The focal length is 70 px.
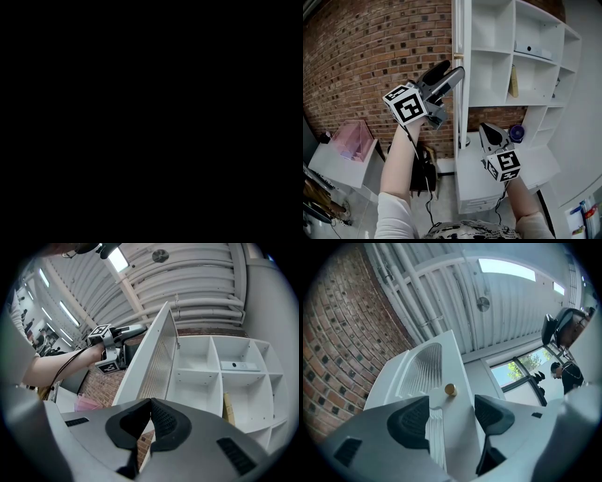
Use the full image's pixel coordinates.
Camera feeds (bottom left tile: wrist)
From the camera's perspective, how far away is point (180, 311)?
0.917 m

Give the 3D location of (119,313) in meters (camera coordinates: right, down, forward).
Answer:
(-0.814, -1.287, 1.567)

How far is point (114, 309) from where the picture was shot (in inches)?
58.42

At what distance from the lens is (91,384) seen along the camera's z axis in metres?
1.334

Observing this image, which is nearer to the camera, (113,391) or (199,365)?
(199,365)

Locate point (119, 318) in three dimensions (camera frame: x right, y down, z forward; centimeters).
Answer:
(-87.3, -121.5, 169.9)

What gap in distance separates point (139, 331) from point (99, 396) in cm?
141.6

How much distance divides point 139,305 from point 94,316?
6.083 ft

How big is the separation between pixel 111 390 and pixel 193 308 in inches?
71.31

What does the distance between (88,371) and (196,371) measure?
271.5 cm

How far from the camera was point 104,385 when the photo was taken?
113.5 centimetres

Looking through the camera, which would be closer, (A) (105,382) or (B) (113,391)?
(B) (113,391)

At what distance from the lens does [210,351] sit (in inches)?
19.08

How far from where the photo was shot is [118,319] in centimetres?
174.6

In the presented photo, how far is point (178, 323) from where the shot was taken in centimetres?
109.4

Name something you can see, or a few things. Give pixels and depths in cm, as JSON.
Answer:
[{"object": "shelves", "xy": [214, 378], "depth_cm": 34.6}]

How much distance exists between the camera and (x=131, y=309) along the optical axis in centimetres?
140.5
